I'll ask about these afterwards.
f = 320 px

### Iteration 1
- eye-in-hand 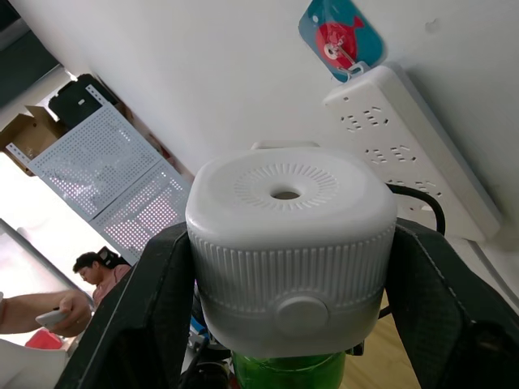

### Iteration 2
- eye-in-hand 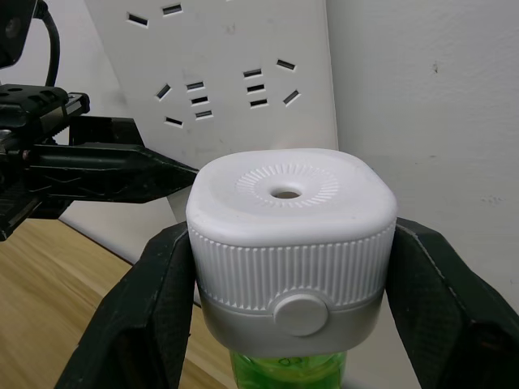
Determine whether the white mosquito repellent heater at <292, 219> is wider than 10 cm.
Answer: no
